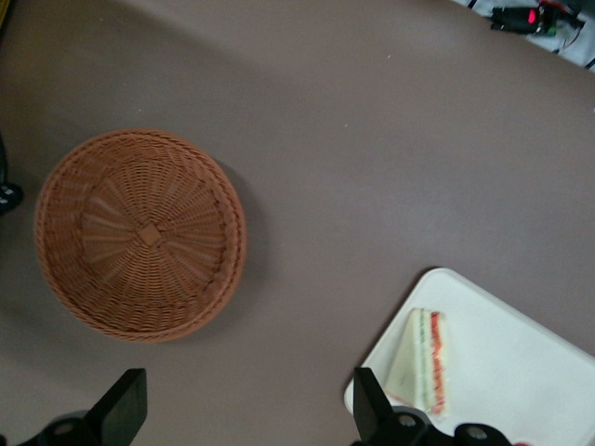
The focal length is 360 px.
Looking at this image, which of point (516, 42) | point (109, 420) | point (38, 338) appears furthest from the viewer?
point (38, 338)

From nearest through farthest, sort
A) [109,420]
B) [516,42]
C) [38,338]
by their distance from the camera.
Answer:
[109,420], [516,42], [38,338]

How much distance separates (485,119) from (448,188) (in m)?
0.109

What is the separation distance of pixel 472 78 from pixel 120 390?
1.833 feet

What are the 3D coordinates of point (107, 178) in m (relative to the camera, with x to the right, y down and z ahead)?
(-0.277, -0.070, 0.516)

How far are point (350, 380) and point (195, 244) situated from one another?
12.26 inches

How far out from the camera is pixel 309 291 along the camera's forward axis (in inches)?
21.29

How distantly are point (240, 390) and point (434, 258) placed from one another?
0.359 meters

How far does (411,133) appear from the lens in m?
0.516

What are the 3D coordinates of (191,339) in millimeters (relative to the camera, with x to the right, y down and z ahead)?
(-167, 172, 551)

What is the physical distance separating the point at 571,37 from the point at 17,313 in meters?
0.903

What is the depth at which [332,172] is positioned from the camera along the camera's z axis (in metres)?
0.523

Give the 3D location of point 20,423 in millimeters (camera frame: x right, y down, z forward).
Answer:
(-442, 310, 571)

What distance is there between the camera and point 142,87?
20.38 inches

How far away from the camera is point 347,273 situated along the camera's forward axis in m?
0.537

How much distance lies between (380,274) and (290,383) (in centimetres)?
21.8

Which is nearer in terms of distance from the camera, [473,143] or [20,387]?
[473,143]

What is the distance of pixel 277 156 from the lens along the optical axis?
0.523 meters

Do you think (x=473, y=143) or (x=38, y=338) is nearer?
(x=473, y=143)

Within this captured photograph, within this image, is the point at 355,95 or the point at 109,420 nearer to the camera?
the point at 109,420

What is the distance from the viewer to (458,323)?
537 mm

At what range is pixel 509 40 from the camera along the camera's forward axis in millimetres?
501

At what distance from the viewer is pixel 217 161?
52.4 cm
